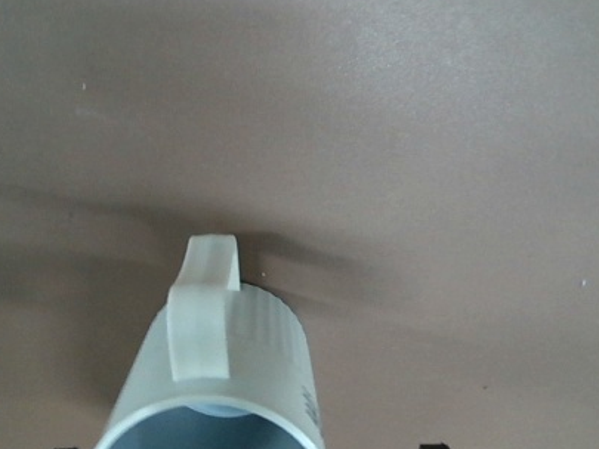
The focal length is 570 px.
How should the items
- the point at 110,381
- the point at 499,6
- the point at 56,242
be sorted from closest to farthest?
the point at 499,6
the point at 56,242
the point at 110,381

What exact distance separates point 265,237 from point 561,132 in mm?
133

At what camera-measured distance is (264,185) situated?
9.68 inches

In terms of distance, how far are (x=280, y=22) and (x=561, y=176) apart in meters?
0.136

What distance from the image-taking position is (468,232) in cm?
25.7

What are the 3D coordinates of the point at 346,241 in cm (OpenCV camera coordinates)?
(2.1, 0.8, 25.6)

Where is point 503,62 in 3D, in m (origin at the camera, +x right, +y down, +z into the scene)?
(0.082, -0.065, 0.233)

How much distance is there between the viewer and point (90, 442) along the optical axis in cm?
28.6

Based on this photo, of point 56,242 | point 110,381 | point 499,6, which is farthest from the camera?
point 110,381

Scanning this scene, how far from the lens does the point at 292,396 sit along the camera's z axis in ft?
0.622

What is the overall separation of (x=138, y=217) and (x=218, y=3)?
9.5 centimetres

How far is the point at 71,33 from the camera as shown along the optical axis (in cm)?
22.3

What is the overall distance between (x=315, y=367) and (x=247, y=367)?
0.301ft

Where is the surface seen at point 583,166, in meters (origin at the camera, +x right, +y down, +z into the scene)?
(0.122, -0.025, 0.249)

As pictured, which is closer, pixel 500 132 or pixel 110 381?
pixel 500 132

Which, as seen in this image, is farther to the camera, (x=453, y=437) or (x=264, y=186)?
(x=453, y=437)

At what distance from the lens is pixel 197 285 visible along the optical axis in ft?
0.563

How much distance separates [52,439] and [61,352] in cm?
5.2

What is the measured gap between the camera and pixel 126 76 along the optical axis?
0.229 m

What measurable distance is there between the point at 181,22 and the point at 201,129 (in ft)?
0.137

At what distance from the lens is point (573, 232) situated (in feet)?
0.848

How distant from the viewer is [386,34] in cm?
22.8

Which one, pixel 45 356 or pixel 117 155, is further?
pixel 45 356
